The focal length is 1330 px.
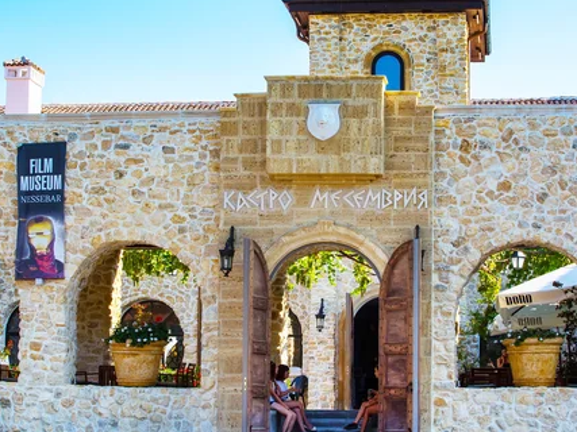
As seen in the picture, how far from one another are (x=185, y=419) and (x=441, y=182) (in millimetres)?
4417

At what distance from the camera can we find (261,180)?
667 inches

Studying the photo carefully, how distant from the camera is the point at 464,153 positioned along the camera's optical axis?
16869 mm

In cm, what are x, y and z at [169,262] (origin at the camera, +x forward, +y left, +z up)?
(2534, 227, -89)

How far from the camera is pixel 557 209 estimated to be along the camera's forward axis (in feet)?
54.8

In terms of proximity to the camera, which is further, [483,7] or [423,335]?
[483,7]

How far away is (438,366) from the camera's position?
54.2 feet

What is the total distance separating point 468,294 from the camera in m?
27.1

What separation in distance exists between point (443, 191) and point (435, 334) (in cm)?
181

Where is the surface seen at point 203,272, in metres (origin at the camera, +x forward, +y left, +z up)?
(17.05, 1.09, -0.72)

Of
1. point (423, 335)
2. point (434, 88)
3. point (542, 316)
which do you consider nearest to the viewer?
point (423, 335)

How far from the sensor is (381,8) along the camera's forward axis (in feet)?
90.7

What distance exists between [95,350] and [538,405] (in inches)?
292

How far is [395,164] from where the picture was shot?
55.1 feet

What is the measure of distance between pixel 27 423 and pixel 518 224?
6.82 m

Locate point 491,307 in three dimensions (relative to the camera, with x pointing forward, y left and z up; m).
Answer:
(25.42, -3.88, -1.75)

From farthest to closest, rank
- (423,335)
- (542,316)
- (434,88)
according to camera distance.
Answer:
(434,88), (542,316), (423,335)

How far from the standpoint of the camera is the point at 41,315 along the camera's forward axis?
17474mm

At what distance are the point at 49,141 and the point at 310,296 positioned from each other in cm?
1037

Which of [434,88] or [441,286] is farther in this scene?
[434,88]

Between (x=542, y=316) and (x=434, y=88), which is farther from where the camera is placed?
(x=434, y=88)

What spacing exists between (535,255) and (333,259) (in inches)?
164

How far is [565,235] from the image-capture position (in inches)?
656
